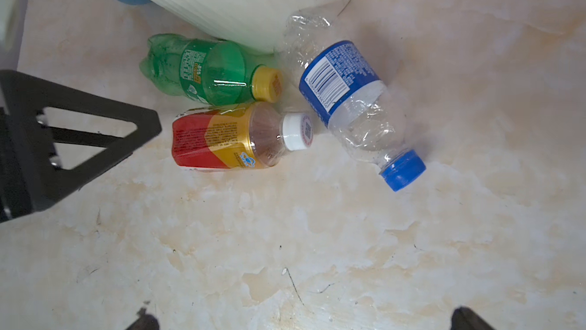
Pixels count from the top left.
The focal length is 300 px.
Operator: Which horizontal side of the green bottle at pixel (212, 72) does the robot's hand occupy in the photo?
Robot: right
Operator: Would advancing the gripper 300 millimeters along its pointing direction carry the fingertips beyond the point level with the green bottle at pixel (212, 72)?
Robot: yes
